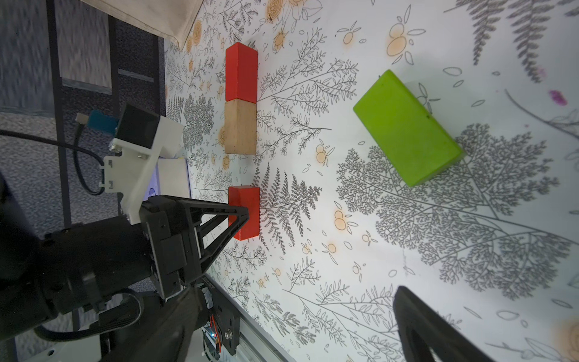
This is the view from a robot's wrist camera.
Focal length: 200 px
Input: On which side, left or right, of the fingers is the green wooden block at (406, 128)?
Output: right
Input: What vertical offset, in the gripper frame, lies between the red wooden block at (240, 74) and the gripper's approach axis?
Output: Shift 3 inches up to line up.
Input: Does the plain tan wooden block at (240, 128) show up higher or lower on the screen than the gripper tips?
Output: In the shot, the plain tan wooden block at (240, 128) appears higher than the gripper tips.
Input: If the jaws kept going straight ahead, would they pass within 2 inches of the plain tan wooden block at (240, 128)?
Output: no
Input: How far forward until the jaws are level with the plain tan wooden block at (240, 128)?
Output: 7 inches.
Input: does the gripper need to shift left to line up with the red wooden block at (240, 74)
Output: yes
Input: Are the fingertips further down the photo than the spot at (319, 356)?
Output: No.
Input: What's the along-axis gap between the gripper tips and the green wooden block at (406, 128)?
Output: The green wooden block at (406, 128) is 2 inches ahead.
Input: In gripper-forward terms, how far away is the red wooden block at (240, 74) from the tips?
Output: Estimated 8 inches.
